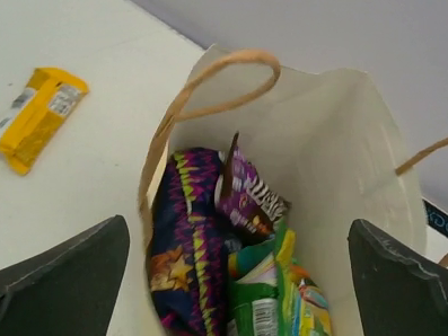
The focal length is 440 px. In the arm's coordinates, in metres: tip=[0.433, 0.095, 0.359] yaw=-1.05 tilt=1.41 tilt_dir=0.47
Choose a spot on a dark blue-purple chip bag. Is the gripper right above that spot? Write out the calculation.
Dark blue-purple chip bag: pixel (185, 242)
Going straight down, the gripper lands at: (169, 332)
Offset right in the image ≈ 0.004 m
Offset up in the image ≈ 0.059 m
Image right, in the arm's axes = (cos(yaw), sin(yaw)) = (cos(-1.05), sin(-1.05)) = (0.498, -0.867)
Image up, in the arm's axes = (-sin(yaw), cos(yaw)) = (0.867, 0.498)
Move = offset right * image right + offset up * image up = 0.004 * (0.498, -0.867) + 0.059 * (0.867, 0.498) = (0.053, 0.026) m
Goal = tip + move = (0.433, 0.095) + (0.053, 0.026) = (0.486, 0.121) m
Distance to move = sqrt(0.053^2 + 0.026^2) = 0.059 m
Lined up (within 0.02 m)? 0.059 >= 0.02, so no
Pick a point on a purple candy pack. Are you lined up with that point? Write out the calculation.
Purple candy pack: pixel (252, 192)
Going straight down, the gripper lands at: (169, 332)
Offset right in the image ≈ 0.053 m
Offset up in the image ≈ 0.109 m
Image right, in the arm's axes = (cos(yaw), sin(yaw)) = (cos(-1.05), sin(-1.05)) = (0.498, -0.867)
Image up, in the arm's axes = (-sin(yaw), cos(yaw)) = (0.867, 0.498)
Move = offset right * image right + offset up * image up = 0.053 * (0.498, -0.867) + 0.109 * (0.867, 0.498) = (0.121, 0.008) m
Goal = tip + move = (0.433, 0.095) + (0.121, 0.008) = (0.554, 0.103) m
Distance to move = sqrt(0.121^2 + 0.008^2) = 0.121 m
Lined up (within 0.02 m)? 0.121 >= 0.02, so no
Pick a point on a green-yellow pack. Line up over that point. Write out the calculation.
Green-yellow pack: pixel (281, 318)
Going straight down, the gripper lands at: (169, 332)
Offset right in the image ≈ 0.062 m
Offset up in the image ≈ 0.002 m
Image right, in the arm's axes = (cos(yaw), sin(yaw)) = (cos(-1.05), sin(-1.05)) = (0.498, -0.867)
Image up, in the arm's axes = (-sin(yaw), cos(yaw)) = (0.867, 0.498)
Move = offset right * image right + offset up * image up = 0.062 * (0.498, -0.867) + 0.002 * (0.867, 0.498) = (0.033, -0.053) m
Goal = tip + move = (0.433, 0.095) + (0.033, -0.053) = (0.466, 0.042) m
Distance to move = sqrt(0.033^2 + (-0.053)^2) = 0.062 m
Lined up before moving (within 0.02 m)? 0.062 >= 0.02, so no
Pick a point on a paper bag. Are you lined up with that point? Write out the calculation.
Paper bag: pixel (347, 145)
Going straight down, the gripper lands at: (169, 332)
Offset right in the image ≈ 0.115 m
Offset up in the image ≈ 0.132 m
Image right, in the arm's axes = (cos(yaw), sin(yaw)) = (cos(-1.05), sin(-1.05)) = (0.498, -0.867)
Image up, in the arm's axes = (-sin(yaw), cos(yaw)) = (0.867, 0.498)
Move = offset right * image right + offset up * image up = 0.115 * (0.498, -0.867) + 0.132 * (0.867, 0.498) = (0.172, -0.034) m
Goal = tip + move = (0.433, 0.095) + (0.172, -0.034) = (0.605, 0.061) m
Distance to move = sqrt(0.172^2 + (-0.034)^2) = 0.175 m
Lined up (within 0.02 m)? 0.175 >= 0.02, so no
